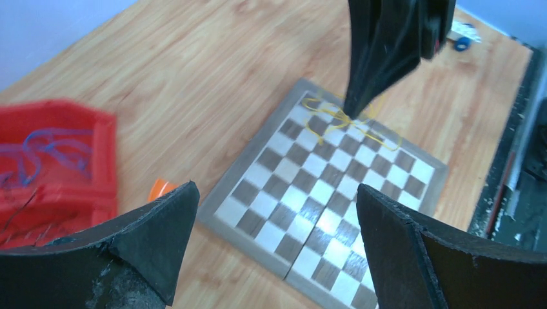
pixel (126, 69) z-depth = 46 cm
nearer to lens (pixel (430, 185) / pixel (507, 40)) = pixel (430, 185)
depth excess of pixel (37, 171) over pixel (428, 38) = 15 cm
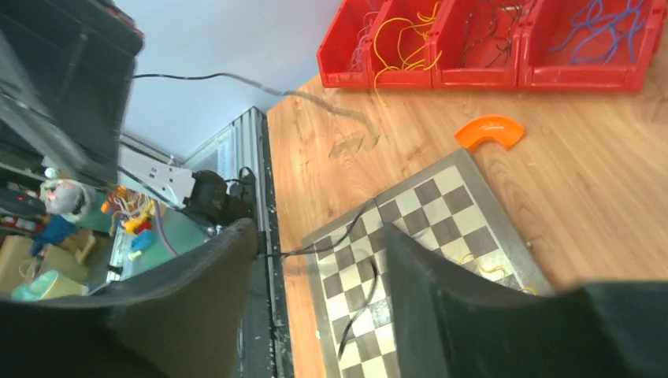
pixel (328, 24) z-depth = 72 cm
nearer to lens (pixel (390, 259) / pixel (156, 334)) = pixel (156, 334)
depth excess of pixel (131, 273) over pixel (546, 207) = 49 cm
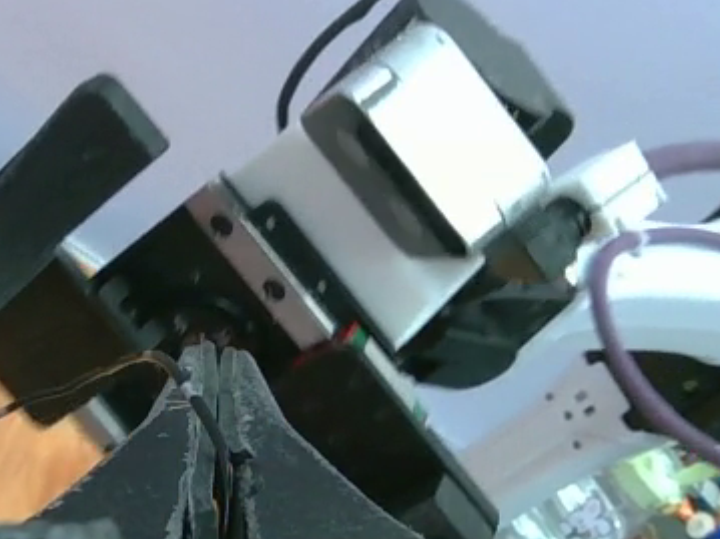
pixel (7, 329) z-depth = 22 cm
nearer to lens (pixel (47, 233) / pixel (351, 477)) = pixel (47, 233)
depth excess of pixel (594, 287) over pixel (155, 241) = 16 cm
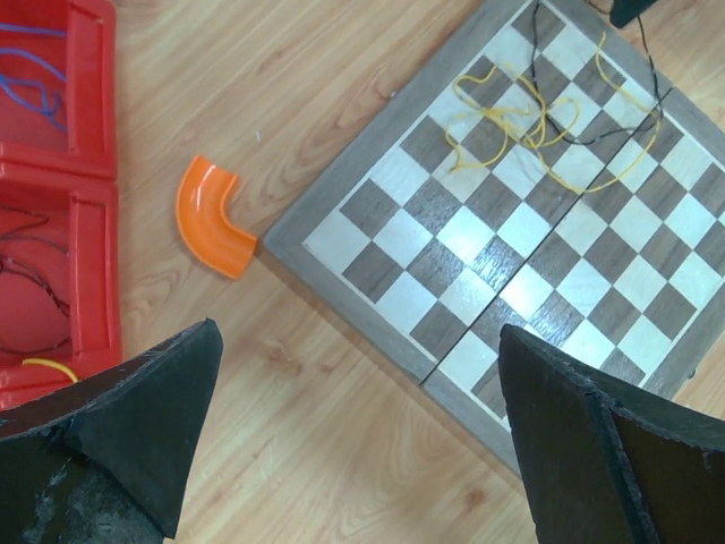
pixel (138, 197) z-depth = 34 cm
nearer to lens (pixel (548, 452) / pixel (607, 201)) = pixel (548, 452)
